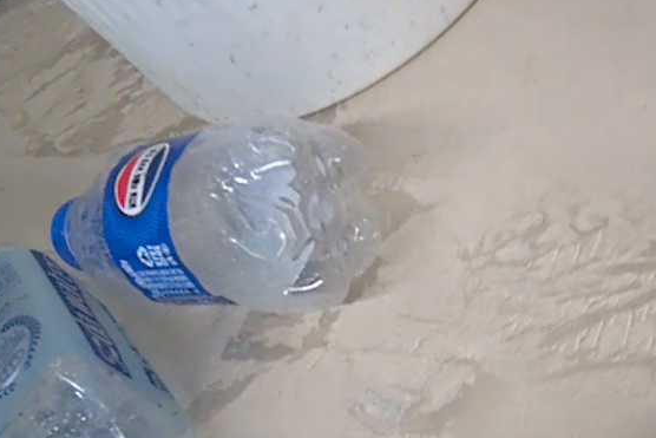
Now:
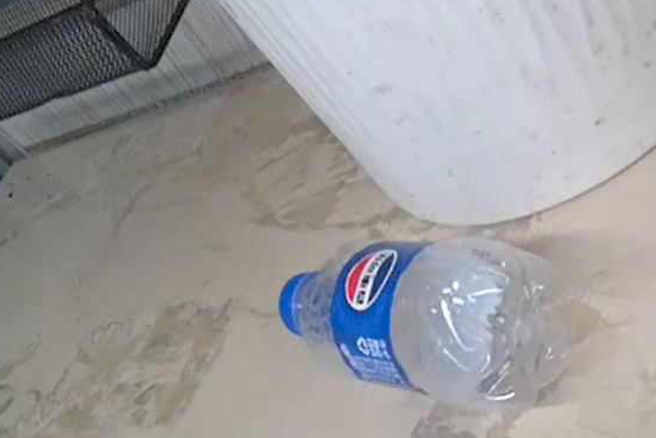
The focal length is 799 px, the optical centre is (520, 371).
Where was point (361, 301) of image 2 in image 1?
[134, 204]
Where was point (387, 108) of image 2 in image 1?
out of view
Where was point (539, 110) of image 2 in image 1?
out of view
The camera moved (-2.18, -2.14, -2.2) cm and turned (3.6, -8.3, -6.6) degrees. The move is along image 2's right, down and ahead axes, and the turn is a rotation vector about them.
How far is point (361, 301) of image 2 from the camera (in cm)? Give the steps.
Match in image 1: (134, 204)
Lens distortion: small, but non-square pixels can throw off triangulation
Estimated depth ≈ 30.4 cm
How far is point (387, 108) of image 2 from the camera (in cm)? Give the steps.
Match in image 1: out of view, so can't triangulate
Estimated depth ≈ 33.3 cm
